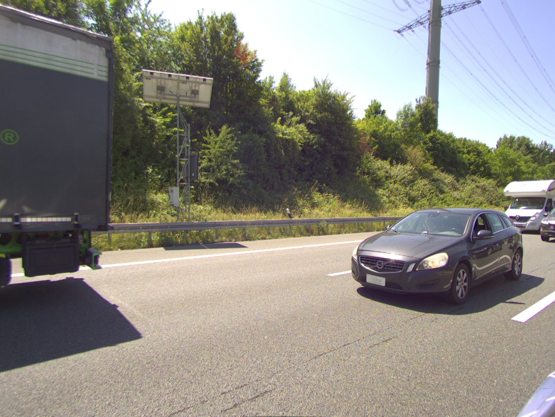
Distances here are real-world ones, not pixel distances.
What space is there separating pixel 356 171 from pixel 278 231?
17751mm

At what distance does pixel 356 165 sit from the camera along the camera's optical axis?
33778 mm

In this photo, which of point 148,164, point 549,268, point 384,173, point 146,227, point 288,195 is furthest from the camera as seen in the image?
point 384,173

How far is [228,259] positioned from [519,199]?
20254mm

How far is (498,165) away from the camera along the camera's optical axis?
51.7 meters

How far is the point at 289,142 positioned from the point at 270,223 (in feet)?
34.7

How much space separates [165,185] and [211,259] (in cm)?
926

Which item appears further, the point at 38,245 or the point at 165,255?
the point at 165,255

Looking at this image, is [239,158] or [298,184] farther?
[298,184]

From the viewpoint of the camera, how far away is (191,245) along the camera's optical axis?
12.2 meters

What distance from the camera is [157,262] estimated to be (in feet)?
28.3

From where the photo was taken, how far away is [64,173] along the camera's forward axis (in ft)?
16.4

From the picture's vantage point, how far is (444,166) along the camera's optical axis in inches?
1823

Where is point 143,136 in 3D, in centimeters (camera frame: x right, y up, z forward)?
(-692, 361, 1794)

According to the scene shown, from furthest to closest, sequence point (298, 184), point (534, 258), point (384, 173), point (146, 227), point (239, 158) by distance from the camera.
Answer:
point (384, 173), point (298, 184), point (239, 158), point (146, 227), point (534, 258)

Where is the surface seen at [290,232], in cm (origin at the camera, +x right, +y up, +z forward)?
(61, -109, 1628)

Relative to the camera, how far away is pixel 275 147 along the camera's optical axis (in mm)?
23365

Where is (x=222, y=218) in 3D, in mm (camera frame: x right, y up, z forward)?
(-2378, -430, 15010)

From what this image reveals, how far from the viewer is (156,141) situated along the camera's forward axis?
1779 centimetres

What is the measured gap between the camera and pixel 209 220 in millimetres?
14785

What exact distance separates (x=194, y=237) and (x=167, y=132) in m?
7.50

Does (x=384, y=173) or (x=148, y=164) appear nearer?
(x=148, y=164)

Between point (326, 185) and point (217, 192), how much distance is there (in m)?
10.4
